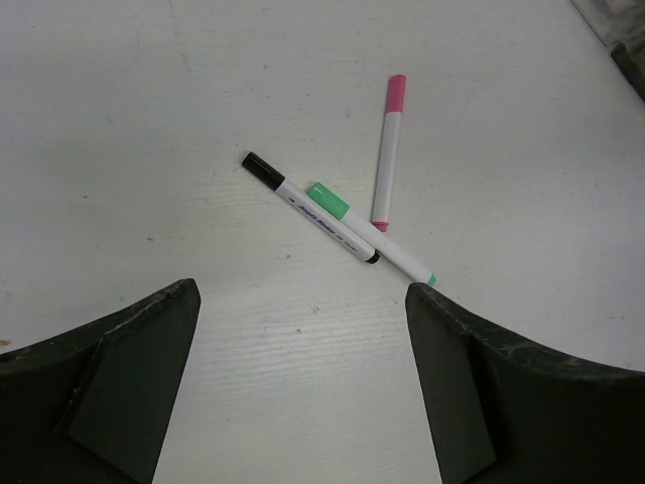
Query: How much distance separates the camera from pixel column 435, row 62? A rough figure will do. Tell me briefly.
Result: Looks like 13 inches.
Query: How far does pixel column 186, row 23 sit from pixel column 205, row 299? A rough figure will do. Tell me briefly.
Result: 8 inches or so.
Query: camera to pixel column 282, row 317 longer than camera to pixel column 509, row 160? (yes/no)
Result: No.
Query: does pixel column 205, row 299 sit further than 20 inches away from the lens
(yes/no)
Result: No.
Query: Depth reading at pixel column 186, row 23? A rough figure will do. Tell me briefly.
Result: Depth: 11 inches.
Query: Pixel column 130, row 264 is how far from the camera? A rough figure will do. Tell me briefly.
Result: Somewhere near 10 inches.
